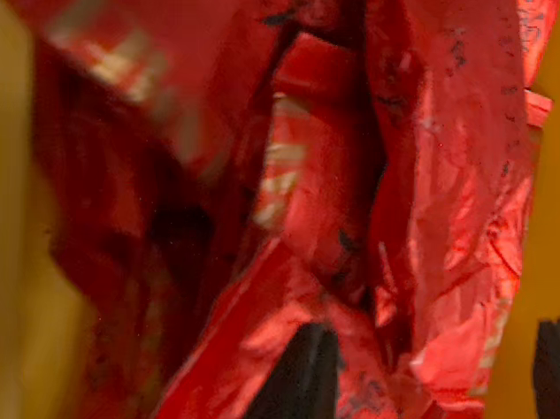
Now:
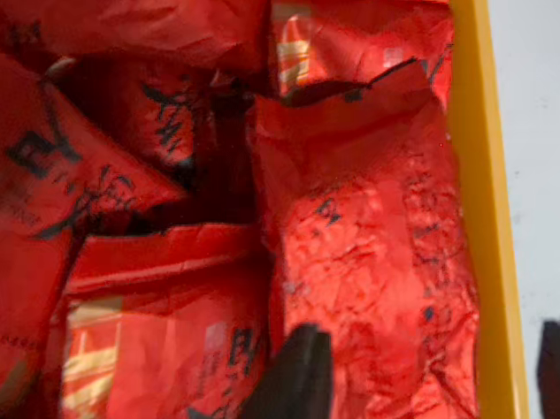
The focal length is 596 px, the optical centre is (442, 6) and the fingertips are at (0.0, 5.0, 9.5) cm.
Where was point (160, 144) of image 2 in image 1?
out of view
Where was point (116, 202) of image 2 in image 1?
[310, 16]
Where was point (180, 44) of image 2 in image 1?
out of view
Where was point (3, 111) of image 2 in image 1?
out of view
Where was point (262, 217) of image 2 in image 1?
[401, 62]
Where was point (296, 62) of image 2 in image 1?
out of view
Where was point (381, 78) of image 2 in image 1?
out of view
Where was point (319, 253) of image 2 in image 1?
[448, 91]
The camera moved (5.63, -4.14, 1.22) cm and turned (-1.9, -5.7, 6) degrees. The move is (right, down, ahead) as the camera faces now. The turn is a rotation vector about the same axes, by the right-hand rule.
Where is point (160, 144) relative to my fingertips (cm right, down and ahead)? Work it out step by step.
Same point in image 1: out of view, so can't triangulate
Depth by eye ≈ 15.5 cm
Right of the camera ≈ -7.3 cm
Down from the camera ≈ 3.4 cm
From the fingertips = (right, down, depth) - fingertips = (-7.3, 3.4, 15.5) - (0.0, 5.0, 9.5) = (-7.3, -1.6, 6.0) cm
Between the fingers? no
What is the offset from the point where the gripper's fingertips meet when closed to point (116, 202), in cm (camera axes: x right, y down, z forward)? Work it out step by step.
Same point in image 1: (310, 16)
Lens distortion: small
With the camera's turn undone = (310, 16) rotated by (1.9, 5.7, -6) degrees = (372, 7)
Disparity in x = 372 - 116 = 256 px
Pixels from centre = 372 - 442 = -70 px
Depth = (focal length * move right - pixels from centre * move ahead) / disparity = (596 * 5.63 - (-70) * 1.22) / 256 = (3355.48 - (-85.4)) / 256 = 3440.88 / 256 = 13.4 cm
Right of the camera ≈ -7.3 cm
Down from the camera ≈ 4.2 cm
From the fingertips = (right, down, depth) - fingertips = (-7.3, 4.2, 13.4) - (0.0, 5.0, 9.5) = (-7.3, -0.8, 3.9) cm
Between the fingers? no
